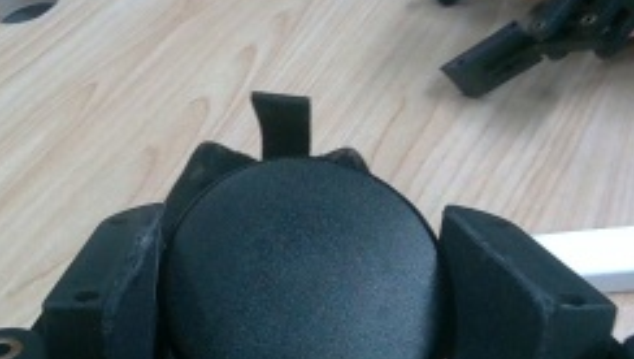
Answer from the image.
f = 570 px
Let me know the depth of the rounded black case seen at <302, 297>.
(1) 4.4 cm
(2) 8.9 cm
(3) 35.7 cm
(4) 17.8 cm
(2)
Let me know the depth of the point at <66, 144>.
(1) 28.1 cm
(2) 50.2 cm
(1)
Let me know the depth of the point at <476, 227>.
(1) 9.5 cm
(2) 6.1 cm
(1)
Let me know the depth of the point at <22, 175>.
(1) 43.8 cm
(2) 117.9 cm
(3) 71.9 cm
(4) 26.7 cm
(4)
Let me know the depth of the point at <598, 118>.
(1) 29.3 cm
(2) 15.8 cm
(1)
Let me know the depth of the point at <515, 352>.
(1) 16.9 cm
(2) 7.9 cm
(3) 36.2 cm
(2)
